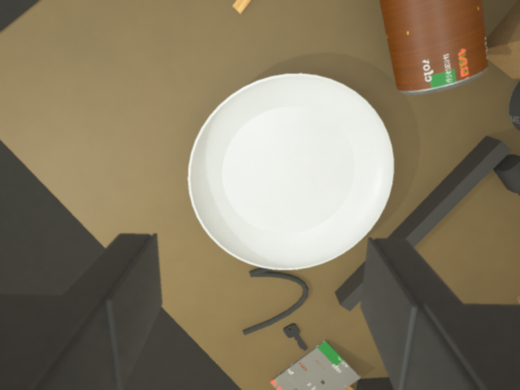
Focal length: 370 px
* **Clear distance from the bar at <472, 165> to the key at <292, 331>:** 6.6 cm
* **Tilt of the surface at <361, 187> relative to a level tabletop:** 24 deg
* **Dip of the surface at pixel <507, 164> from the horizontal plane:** 90 deg
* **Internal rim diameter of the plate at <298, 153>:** 20.3 cm
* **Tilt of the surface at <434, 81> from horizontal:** 34 deg
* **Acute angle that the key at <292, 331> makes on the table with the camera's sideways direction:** 60 deg
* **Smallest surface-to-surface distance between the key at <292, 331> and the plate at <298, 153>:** 10.0 cm
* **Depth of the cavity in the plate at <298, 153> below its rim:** 2.4 cm
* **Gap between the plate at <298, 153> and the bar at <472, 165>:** 4.1 cm
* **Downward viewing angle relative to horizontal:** 68 deg
